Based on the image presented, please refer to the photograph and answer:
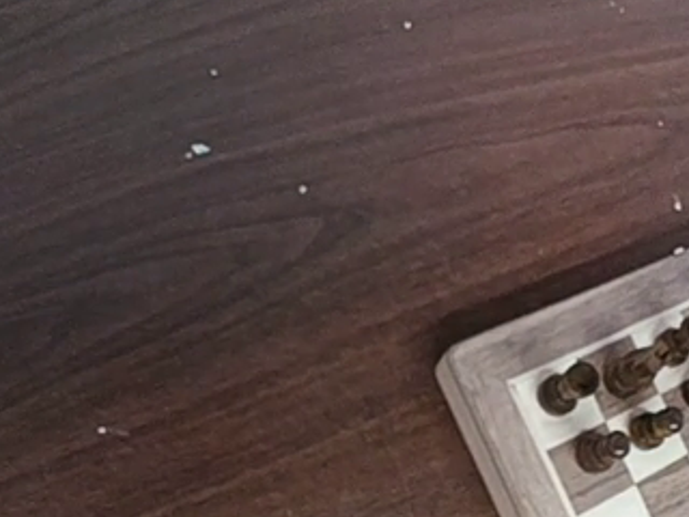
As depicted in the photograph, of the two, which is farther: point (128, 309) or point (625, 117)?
point (625, 117)

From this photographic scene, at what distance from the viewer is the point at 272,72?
373 mm

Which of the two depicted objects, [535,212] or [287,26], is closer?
[535,212]

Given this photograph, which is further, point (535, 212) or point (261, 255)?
point (535, 212)

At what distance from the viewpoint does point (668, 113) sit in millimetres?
390

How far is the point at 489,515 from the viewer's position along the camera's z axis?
0.291 meters

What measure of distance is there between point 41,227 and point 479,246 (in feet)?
0.686

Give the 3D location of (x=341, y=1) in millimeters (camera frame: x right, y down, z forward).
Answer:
(-2, -147, 398)

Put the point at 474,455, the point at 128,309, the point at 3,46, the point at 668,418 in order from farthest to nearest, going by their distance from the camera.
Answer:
the point at 3,46
the point at 128,309
the point at 474,455
the point at 668,418

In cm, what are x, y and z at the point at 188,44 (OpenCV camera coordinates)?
(-8.5, -11.7, 37.7)

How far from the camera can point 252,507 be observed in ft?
0.932

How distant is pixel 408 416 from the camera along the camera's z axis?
0.305 metres

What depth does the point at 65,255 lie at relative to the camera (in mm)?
322

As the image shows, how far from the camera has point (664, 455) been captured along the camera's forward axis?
0.922 feet

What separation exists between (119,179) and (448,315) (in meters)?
0.170

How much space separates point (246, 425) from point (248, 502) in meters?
0.033

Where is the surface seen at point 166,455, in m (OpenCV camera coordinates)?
(-0.075, 0.082, 0.290)

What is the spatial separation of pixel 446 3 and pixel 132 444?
0.295 m

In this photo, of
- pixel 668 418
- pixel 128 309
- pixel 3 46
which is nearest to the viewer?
pixel 668 418

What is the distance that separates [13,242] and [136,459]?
0.398 feet

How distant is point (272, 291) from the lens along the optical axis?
323 millimetres

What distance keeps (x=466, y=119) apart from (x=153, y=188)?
16.2 centimetres

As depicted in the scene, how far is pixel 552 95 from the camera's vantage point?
0.385 metres
